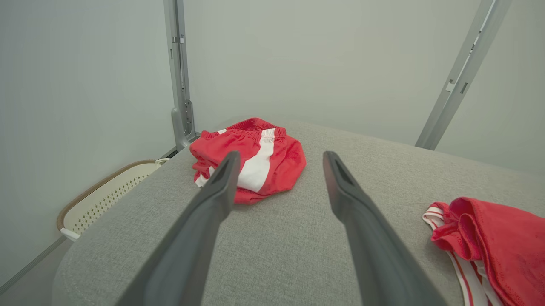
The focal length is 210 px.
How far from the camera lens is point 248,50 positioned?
77.3 centimetres

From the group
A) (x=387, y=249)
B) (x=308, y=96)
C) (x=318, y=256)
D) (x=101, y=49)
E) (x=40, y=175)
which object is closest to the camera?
(x=387, y=249)

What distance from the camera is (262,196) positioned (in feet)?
0.89

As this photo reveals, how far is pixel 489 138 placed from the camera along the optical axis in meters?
0.69

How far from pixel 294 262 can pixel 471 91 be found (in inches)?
32.10

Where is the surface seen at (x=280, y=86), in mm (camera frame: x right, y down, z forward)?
(32, -233, 804)

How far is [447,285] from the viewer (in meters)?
0.21

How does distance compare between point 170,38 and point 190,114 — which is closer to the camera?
point 170,38

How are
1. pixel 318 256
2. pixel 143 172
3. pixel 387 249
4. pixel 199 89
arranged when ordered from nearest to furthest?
1. pixel 387 249
2. pixel 318 256
3. pixel 143 172
4. pixel 199 89

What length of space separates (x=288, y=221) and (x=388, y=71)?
66.3 centimetres

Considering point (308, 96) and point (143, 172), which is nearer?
point (143, 172)

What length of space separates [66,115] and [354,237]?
62.8 centimetres

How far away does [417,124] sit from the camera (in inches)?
29.04

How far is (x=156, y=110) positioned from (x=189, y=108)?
0.23 m

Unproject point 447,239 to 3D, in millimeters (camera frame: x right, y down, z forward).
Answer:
(190, 102, 217)

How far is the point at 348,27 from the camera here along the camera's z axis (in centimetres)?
66.1

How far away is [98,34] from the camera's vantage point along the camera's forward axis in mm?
474

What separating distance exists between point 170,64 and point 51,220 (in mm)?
567

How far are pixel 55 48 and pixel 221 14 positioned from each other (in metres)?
0.51

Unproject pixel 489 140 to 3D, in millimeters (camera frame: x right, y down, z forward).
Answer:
(762, -24, 692)

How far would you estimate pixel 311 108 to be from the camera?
0.81m

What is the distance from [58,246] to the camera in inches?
18.50

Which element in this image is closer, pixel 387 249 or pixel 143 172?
pixel 387 249
